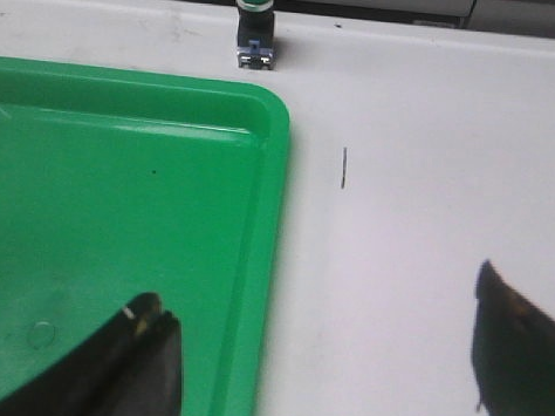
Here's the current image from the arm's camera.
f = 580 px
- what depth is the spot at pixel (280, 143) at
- I'd say 408mm.
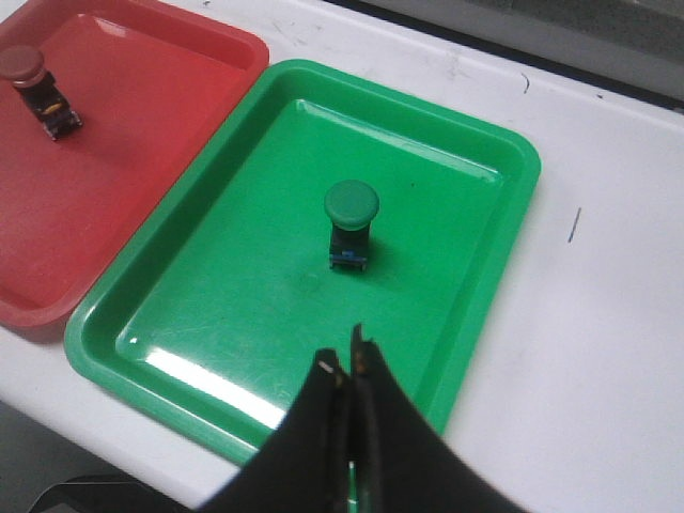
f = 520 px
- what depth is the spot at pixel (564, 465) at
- I'd say 350mm.
